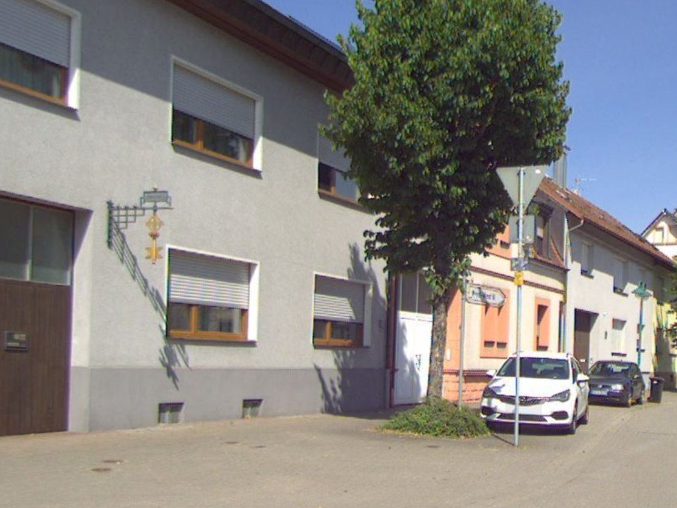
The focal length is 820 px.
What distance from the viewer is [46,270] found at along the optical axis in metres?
13.2

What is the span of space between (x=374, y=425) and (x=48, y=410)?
5065mm

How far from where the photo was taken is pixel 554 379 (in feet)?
48.1

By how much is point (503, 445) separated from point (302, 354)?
237 inches

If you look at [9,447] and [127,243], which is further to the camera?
[127,243]

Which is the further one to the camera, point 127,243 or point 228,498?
point 127,243

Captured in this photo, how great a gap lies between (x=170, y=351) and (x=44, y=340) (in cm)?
212

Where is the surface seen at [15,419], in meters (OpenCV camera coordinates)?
(-4.47, 2.27, 12.08)

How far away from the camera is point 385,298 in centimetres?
1988

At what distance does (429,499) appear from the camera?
25.7ft

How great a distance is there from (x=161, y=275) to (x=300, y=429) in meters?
3.32

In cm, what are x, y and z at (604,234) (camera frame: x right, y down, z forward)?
(1182, -90, 3556)

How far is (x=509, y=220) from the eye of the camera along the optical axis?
42.0 feet

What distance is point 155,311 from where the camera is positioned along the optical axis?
45.1ft

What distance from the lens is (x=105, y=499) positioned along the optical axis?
7539mm

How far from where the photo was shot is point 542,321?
2859 centimetres

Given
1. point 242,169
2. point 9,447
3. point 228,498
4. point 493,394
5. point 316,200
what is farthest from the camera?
point 316,200

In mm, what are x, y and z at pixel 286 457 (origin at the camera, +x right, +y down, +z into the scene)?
(-653, 2462, 10347)

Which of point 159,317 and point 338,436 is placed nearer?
point 338,436

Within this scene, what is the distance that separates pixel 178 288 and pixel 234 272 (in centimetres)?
147

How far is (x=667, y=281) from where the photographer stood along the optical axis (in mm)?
47330

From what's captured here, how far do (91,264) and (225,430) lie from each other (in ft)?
10.1

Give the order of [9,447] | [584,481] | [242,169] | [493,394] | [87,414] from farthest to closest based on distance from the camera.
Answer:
[242,169]
[493,394]
[87,414]
[9,447]
[584,481]
